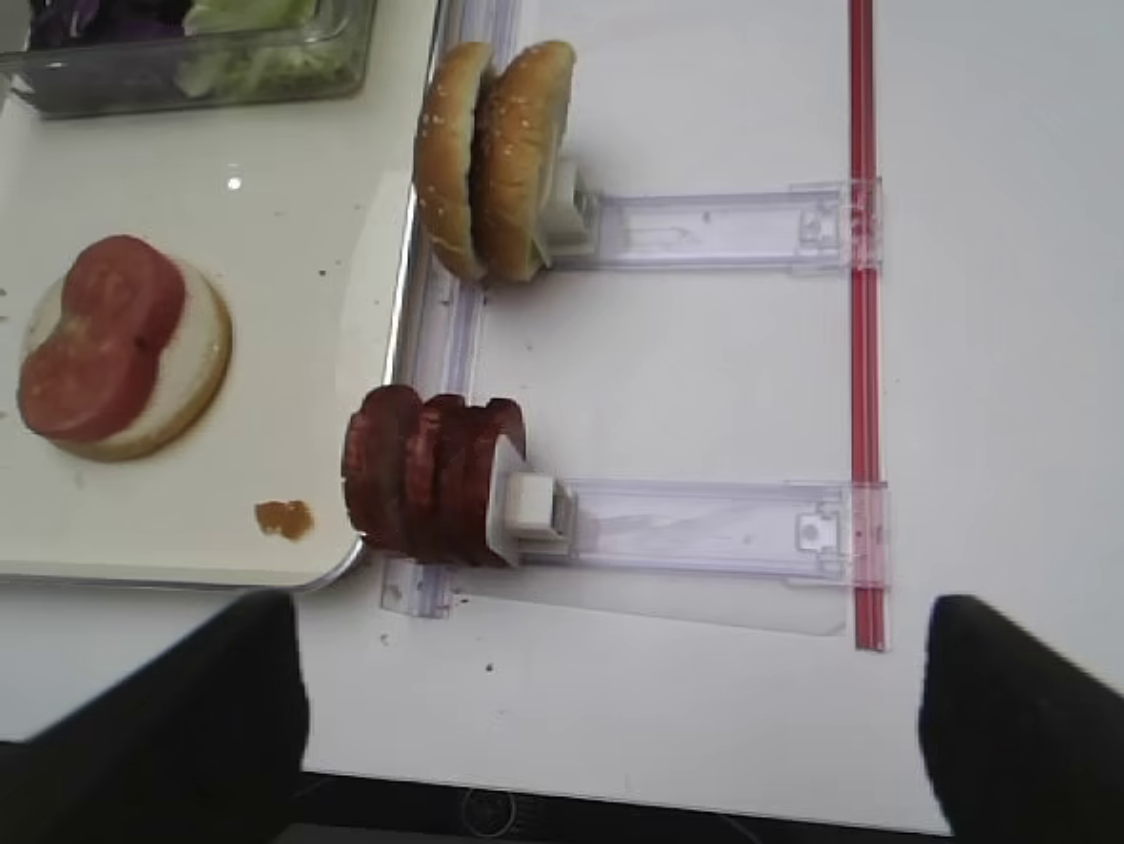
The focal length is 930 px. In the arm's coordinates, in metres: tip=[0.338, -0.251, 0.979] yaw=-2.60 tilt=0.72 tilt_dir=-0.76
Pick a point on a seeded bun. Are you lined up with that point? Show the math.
Seeded bun: pixel (463, 75)
Going straight down, the gripper lands at: (757, 694)
Gap right in the image ≈ -0.082 m
Gap up in the image ≈ 0.201 m
Image right, in the arm's axes = (cos(yaw), sin(yaw)) = (cos(-2.60), sin(-2.60)) = (-0.857, -0.516)
Image up, in the arm's axes = (-sin(yaw), cos(yaw)) = (0.516, -0.857)
Move = gap right * image right + gap up * image up = -0.082 * (-0.857, -0.516) + 0.201 * (0.516, -0.857) = (0.174, -0.130) m
Goal = tip + move = (0.338, -0.251) + (0.174, -0.130) = (0.512, -0.381) m
Length of the move = sqrt(0.174^2 + (-0.130)^2) = 0.217 m
Lined up (within 0.02 m)? 0.217 >= 0.02, so no
